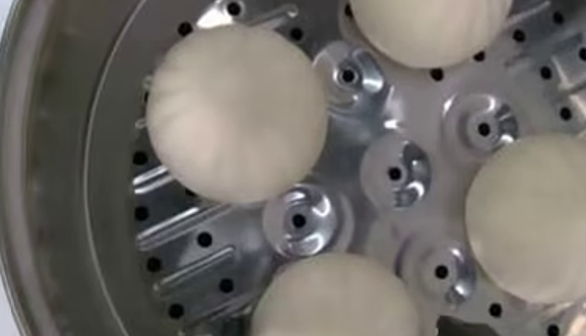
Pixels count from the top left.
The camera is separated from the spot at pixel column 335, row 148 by 0.245 meters.
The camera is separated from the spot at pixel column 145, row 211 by 0.239 meters.
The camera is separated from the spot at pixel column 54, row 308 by 0.170 meters.
